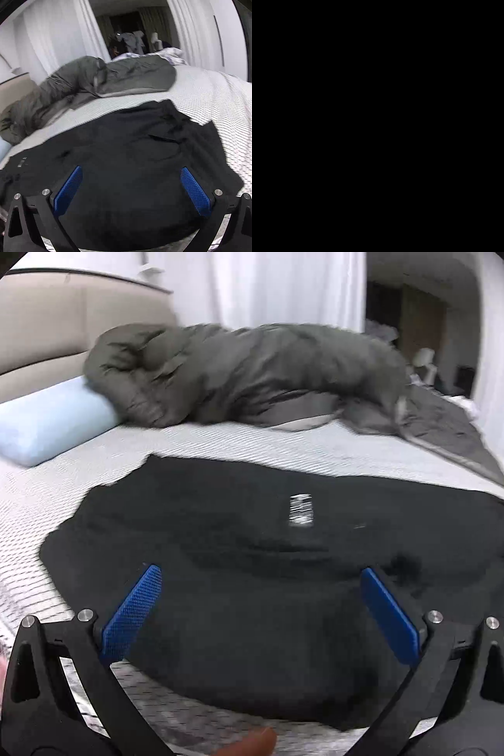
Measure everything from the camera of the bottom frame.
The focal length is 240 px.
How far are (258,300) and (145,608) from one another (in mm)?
2021

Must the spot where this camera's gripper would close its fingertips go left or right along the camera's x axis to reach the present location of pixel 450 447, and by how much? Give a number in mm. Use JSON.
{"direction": "right", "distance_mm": 616}

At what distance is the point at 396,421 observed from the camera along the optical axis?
611mm

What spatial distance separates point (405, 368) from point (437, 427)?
0.237 meters

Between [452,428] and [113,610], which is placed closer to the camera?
[113,610]

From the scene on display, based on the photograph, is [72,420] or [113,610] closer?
[113,610]

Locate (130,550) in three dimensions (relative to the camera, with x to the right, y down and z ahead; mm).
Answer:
(-121, 47, 214)

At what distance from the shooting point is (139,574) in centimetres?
9.7

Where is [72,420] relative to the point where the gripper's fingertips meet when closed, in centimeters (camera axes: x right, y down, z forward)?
(-50.9, -26.3, 36.7)

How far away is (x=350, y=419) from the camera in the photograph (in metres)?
0.662

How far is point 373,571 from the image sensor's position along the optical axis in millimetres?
100

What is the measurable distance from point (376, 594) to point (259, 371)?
0.657 meters

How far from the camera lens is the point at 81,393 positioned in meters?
0.529

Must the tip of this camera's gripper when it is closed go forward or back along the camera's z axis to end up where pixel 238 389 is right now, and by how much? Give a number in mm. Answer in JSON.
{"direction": "forward", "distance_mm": 477}

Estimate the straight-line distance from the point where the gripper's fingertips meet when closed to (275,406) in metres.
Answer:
0.602

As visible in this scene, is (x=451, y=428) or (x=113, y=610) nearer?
(x=113, y=610)

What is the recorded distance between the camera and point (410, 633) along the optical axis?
59 millimetres

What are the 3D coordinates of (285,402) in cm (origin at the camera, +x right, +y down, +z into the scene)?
(9.5, -29.3, 64.3)

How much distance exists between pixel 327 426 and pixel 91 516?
25.87 inches

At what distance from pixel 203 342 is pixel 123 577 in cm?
70.6

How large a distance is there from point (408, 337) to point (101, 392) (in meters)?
3.769

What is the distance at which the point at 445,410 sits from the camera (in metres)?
0.692

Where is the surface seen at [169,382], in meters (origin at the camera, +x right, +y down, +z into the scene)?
(-0.253, -0.367, 0.628)

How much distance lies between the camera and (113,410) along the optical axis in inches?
24.25

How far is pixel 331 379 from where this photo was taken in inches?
25.99
